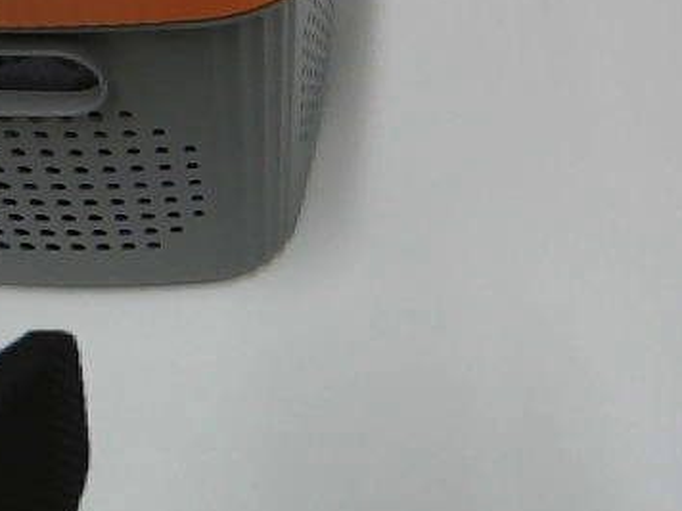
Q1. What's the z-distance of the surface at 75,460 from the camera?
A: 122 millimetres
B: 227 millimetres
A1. A

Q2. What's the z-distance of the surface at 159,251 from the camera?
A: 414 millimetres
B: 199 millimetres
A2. A

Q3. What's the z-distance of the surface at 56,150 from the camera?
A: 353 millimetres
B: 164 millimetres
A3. A

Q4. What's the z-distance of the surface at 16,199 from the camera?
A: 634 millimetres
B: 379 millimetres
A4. B

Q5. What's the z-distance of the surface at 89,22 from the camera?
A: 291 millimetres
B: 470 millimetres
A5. A

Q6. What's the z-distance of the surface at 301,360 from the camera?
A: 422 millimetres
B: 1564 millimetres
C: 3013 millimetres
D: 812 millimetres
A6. A

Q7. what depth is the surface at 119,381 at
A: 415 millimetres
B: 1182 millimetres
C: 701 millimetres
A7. A

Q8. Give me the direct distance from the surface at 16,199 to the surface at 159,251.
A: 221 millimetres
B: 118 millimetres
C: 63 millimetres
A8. C

